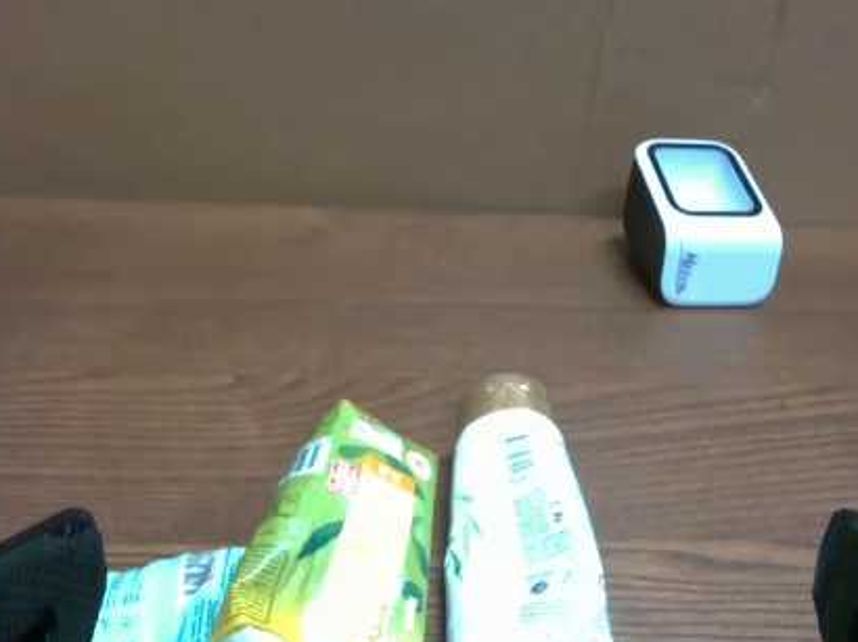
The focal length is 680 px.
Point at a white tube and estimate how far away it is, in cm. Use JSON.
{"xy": [526, 603], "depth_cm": 23.6}
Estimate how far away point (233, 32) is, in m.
0.56
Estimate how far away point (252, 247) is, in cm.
54.1
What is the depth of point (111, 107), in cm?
58.3
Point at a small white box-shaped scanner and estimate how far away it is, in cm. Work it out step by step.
Location: (700, 220)
Endpoints: (624, 222), (777, 222)
Span in pixels = 777 - 624 = 153 px
True span ≈ 11.0 cm
Distance = focal length * true span / span in pixels = 680 * 11.0 / 153 = 48.9 cm
